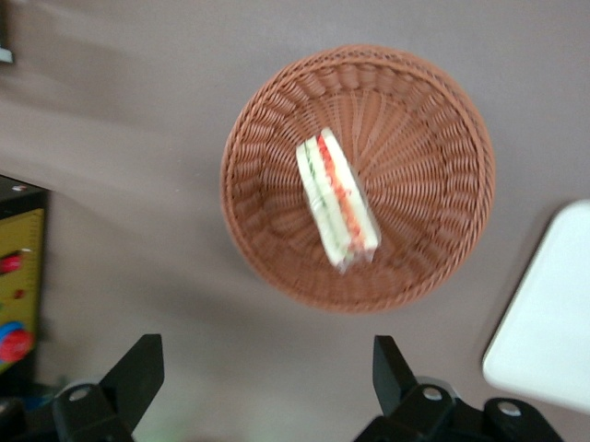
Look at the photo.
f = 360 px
Prompt: Can the hand, opened 420 millimeters, get around the basket? Return a boolean.
Response: True

Prompt: Give the depth of the basket relative to the camera. Use millimeters.
Response: 401 millimeters or so.

